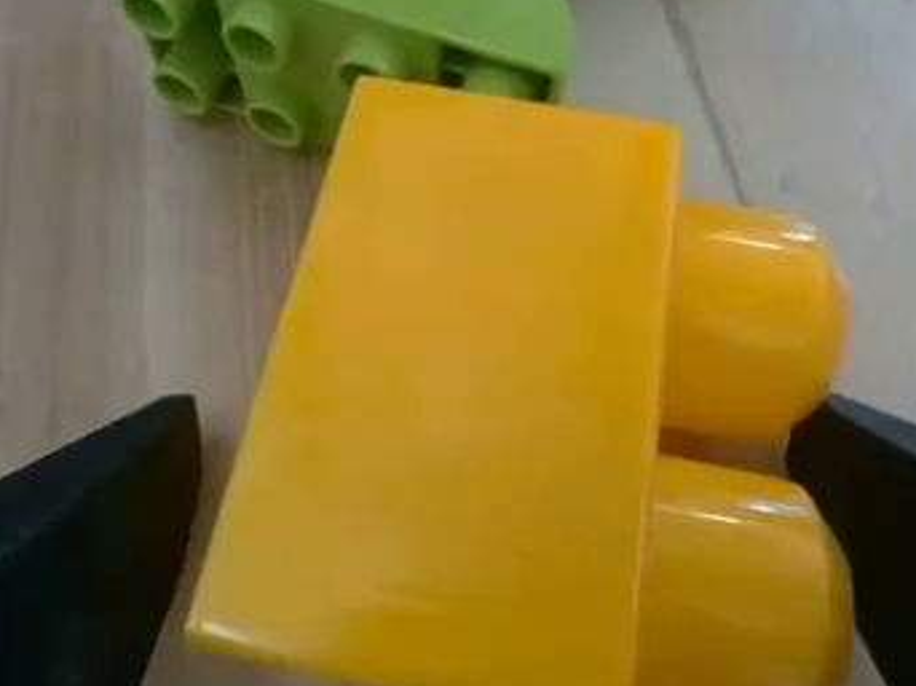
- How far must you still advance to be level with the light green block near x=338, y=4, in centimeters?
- Roughly 1.6 centimeters.
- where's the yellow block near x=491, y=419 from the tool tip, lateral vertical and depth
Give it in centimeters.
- 0.4 centimeters to the left / 1.6 centimeters up / 2.5 centimeters back.
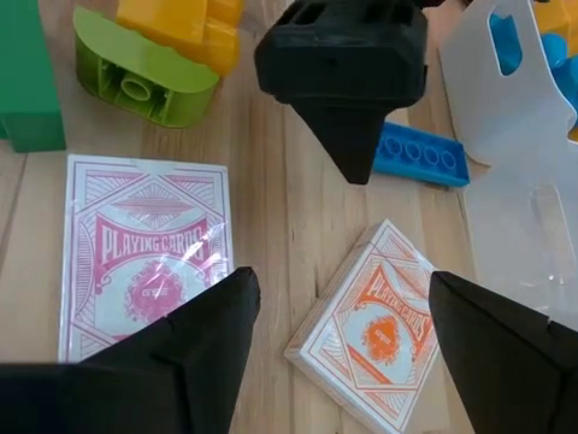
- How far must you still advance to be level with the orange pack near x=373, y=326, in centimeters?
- Roughly 6.8 centimeters.
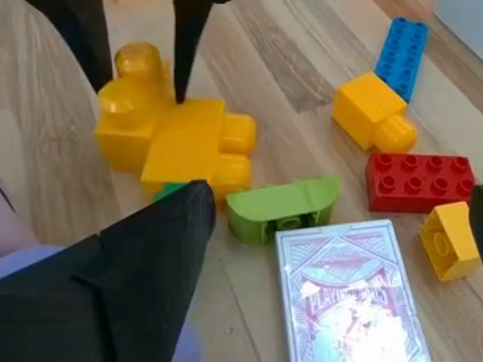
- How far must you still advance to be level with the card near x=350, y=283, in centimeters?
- Roughly 8.2 centimeters.
